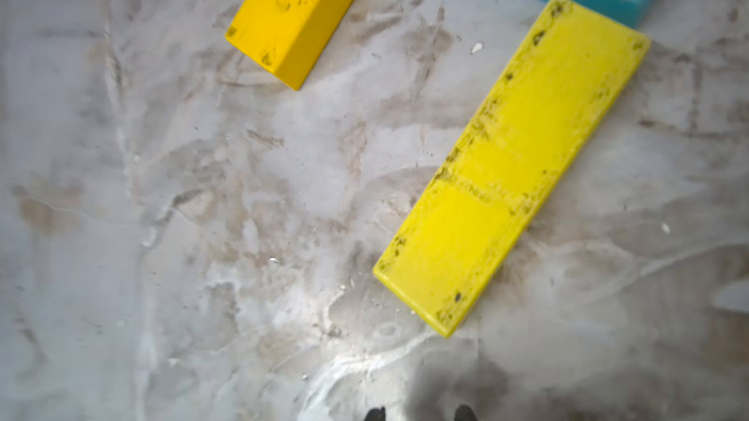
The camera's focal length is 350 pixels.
width of the short yellow plank at pixel column 571, row 67: 2.8 centimetres
depth at the short yellow plank at pixel column 571, row 67: 9.2 centimetres
